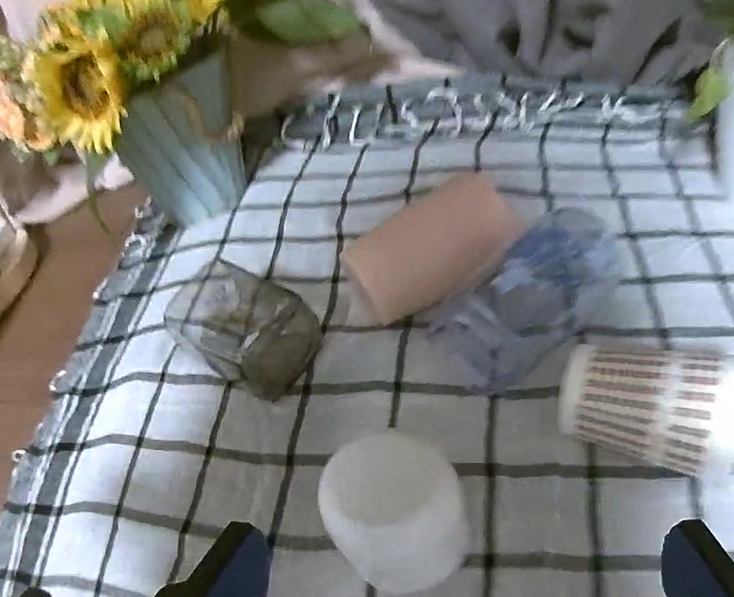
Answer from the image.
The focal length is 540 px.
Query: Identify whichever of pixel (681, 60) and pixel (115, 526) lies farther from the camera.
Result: Probably pixel (681, 60).
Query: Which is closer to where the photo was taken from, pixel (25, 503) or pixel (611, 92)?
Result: Pixel (25, 503), it seems.
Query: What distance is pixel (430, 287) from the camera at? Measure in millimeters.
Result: It's about 348 millimetres away.
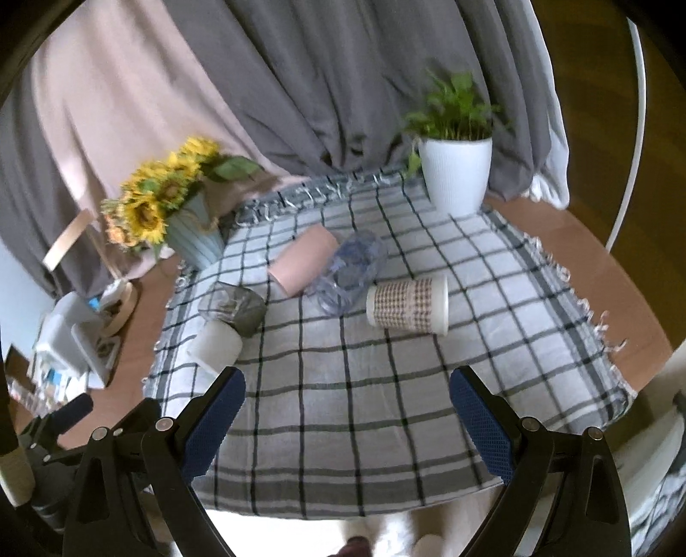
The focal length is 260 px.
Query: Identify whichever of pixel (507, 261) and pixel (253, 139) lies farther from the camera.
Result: Probably pixel (253, 139).
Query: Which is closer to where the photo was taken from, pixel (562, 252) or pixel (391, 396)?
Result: Pixel (391, 396), it seems.
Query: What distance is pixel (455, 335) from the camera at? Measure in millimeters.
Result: It's about 304 millimetres away.
